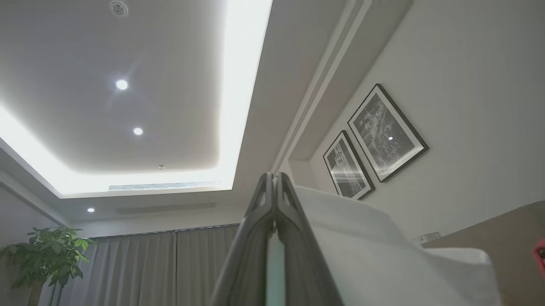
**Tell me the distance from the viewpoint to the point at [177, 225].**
3.45 m

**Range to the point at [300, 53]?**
1.70 m

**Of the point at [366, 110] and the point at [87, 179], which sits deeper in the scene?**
The point at [87, 179]

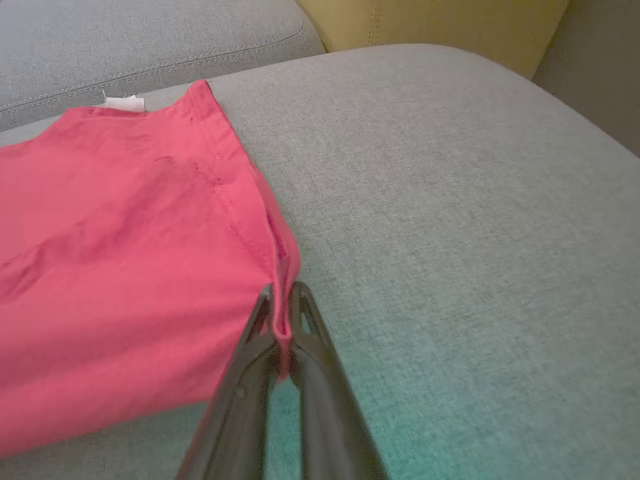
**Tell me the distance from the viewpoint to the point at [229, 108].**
0.24 m

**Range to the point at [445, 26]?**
0.43 m

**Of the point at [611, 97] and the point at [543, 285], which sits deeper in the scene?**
The point at [611, 97]

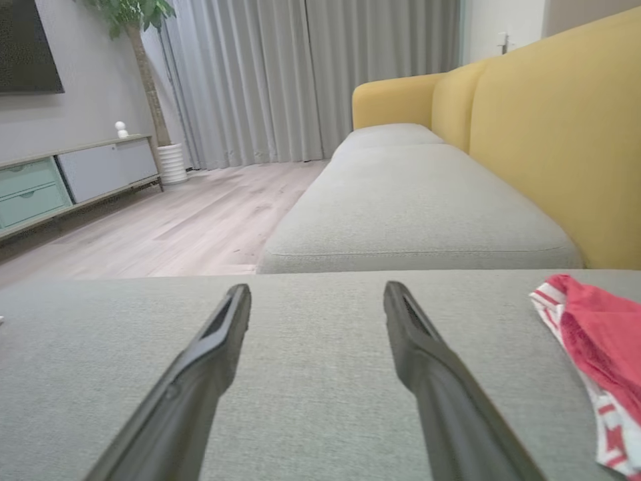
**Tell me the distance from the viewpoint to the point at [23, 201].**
1.79 m

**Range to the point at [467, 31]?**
2.75 m

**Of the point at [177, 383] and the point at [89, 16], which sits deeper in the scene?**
The point at [89, 16]

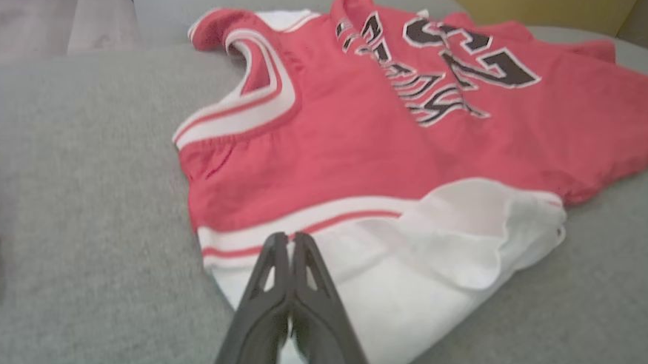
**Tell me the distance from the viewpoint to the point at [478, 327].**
0.13 m

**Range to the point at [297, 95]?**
0.22 m

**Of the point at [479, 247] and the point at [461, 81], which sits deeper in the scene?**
The point at [461, 81]

